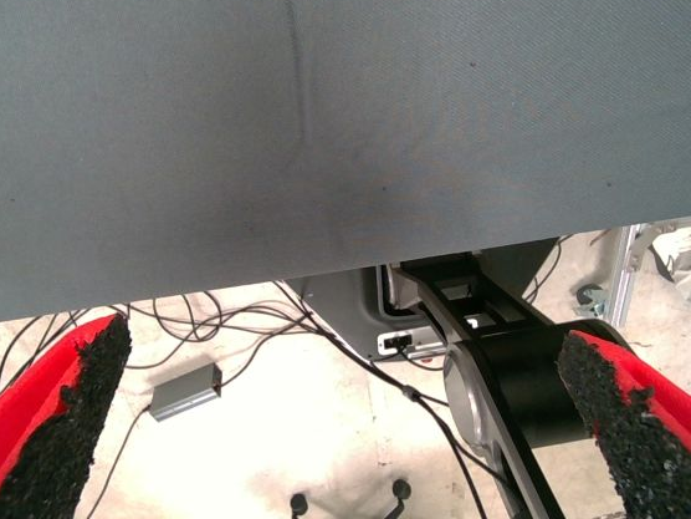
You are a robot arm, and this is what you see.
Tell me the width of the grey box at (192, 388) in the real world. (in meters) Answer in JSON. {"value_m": 0.094}
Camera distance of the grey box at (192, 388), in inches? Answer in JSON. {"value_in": 54.8}
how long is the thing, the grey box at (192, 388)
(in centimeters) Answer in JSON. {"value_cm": 22.5}
